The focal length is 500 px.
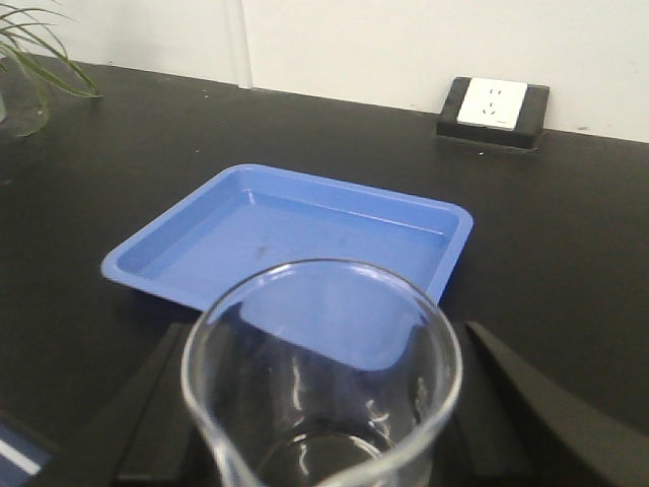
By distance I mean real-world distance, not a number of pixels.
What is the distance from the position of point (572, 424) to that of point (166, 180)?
698mm

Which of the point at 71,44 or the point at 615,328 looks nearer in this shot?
the point at 615,328

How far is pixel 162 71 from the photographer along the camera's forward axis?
44.89 inches

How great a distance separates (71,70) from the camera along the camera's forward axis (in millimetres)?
1144

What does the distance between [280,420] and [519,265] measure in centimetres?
45.7

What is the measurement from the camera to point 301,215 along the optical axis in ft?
2.020

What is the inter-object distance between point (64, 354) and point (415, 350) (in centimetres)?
42.8

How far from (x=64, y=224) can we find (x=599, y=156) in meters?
0.733

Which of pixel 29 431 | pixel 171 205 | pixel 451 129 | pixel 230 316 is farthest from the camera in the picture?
pixel 451 129

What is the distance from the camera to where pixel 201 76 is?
1.095 m

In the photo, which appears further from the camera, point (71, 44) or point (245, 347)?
point (71, 44)

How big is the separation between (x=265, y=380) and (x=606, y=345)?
16.18 inches

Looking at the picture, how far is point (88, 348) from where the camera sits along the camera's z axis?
0.455m

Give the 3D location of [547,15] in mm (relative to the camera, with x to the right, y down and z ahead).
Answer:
(322, -308, 735)

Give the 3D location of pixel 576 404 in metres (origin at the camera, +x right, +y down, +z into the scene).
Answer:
(0.041, 0.029, 0.083)

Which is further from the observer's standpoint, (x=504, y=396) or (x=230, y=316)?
(x=230, y=316)

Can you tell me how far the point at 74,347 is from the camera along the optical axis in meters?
0.457

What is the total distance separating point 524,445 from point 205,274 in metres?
0.477

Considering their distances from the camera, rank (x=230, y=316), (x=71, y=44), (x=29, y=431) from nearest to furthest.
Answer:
1. (x=230, y=316)
2. (x=29, y=431)
3. (x=71, y=44)

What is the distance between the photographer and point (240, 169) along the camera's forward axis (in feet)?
2.185

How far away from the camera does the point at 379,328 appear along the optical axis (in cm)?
12.3

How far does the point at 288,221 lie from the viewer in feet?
1.990

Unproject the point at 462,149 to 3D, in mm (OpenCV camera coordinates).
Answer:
(208, -118, 760)
